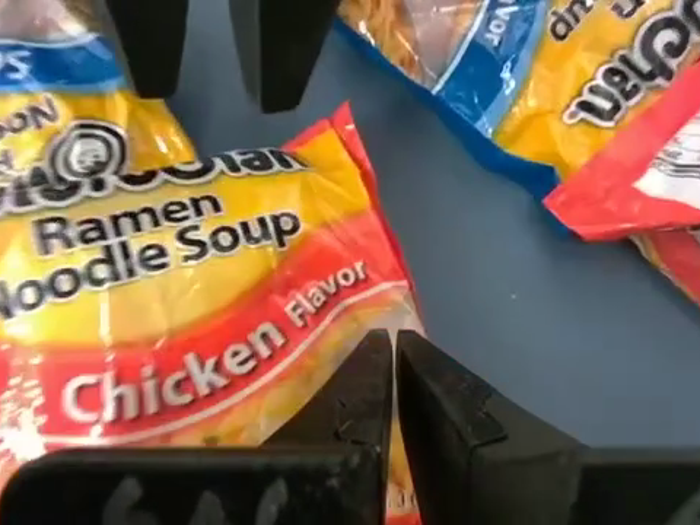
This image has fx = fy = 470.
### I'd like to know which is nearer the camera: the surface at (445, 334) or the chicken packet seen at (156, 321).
The chicken packet seen at (156, 321)

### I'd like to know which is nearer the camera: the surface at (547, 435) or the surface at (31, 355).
The surface at (547, 435)

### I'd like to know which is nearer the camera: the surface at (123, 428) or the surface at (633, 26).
The surface at (123, 428)

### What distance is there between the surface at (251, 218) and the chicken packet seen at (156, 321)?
3.3 centimetres

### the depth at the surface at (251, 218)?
11.7 centimetres

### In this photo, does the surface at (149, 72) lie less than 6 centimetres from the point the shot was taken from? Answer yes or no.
No

